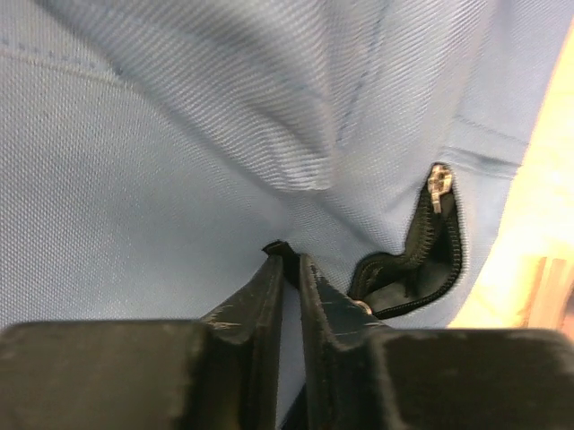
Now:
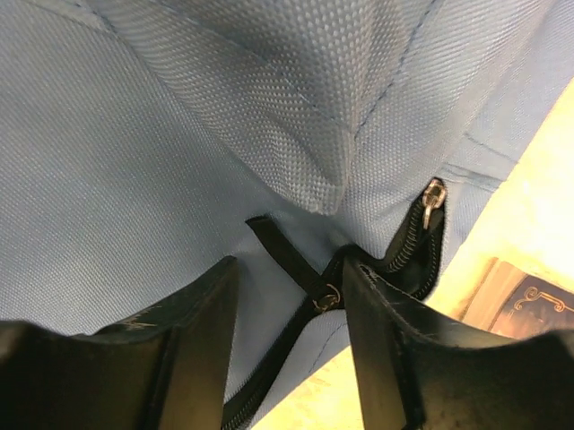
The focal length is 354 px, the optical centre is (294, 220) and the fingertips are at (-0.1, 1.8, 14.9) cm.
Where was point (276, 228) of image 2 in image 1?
[292, 251]
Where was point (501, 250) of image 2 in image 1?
[550, 249]
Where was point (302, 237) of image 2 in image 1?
[324, 255]
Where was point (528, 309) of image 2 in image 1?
out of view
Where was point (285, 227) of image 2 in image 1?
[303, 247]
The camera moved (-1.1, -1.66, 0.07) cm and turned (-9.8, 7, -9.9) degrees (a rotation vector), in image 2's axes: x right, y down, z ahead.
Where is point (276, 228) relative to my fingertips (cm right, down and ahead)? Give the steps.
Match in image 1: (292, 251)
Lens distortion: small
Without the rotation = (292, 251) rotated by (9.8, -7, 9.9) degrees = (249, 186)
Parallax in y = 186 − 228 = -42 px
Pixels from centre = 186 − 220 = -34 px
Depth = (focal length × move down − pixels from centre × move ahead) / parallax = (354 × (-1.66) − (-34) × 0.07) / (-42) = (-587.64 − (-2.38)) / (-42) = -585.26 / (-42) = 13.9 cm
Right of the camera = (x − centre x) × depth / focal length = (276 − 294) × 13.9 / 354 = -0.7 cm
Down from the camera = (y − centre y) × depth / focal length = (228 − 220) × 13.9 / 354 = 0.3 cm
From the fingertips = (right, down, depth) − fingertips = (-0.7, 0.3, 13.9) − (-0.1, 1.8, 14.9) = (-0.6, -1.5, -1.0) cm
Would the fingertips close on that exact spot? maybe
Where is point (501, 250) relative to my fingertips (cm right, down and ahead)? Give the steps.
Match in image 1: (550, 249)
Lens distortion: small
Without the rotation = (550, 249) rotated by (9.8, -7, 9.9) degrees = (485, 225)
Parallax in y = 225 − 250 = -25 px
Pixels from centre = 225 − 220 = 5 px
Depth = (focal length × move down − pixels from centre × move ahead) / parallax = (354 × (-1.66) − 5 × 0.07) / (-25) = (-587.64 − 0.35) / (-25) = -587.99 / (-25) = 23.5 cm
Right of the camera ≈ 13.9 cm
Down from the camera ≈ 2.0 cm
From the fingertips = (right, down, depth) − fingertips = (13.9, 2.0, 23.5) − (-0.1, 1.8, 14.9) = (14.0, 0.2, 8.6) cm
Would the fingertips close on that exact spot? no
